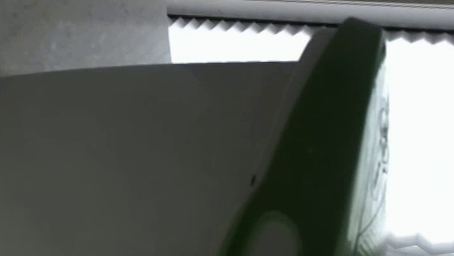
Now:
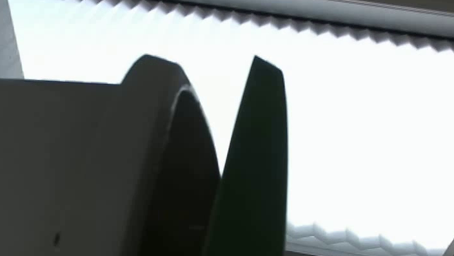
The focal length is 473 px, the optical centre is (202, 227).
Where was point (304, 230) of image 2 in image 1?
[443, 247]
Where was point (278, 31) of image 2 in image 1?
[411, 44]
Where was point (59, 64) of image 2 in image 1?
hidden
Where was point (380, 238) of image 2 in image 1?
out of view
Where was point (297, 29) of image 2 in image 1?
[431, 41]
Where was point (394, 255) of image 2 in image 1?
out of view
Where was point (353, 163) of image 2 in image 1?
out of view
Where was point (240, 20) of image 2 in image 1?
hidden
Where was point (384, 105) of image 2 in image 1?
out of view
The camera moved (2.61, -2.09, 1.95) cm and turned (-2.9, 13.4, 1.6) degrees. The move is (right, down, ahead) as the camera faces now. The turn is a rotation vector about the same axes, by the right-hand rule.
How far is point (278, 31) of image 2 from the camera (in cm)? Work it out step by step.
In image 1: (411, 44)
Lens distortion: small
With the camera's turn undone = (411, 44) rotated by (2.9, -13.4, -1.6) degrees = (287, 26)
Shift in x = 287 - 278 = 9 px, too small to triangulate
Depth ≈ 130.4 cm
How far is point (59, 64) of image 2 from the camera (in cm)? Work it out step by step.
In image 1: hidden, so can't triangulate
Depth ≈ 108.7 cm
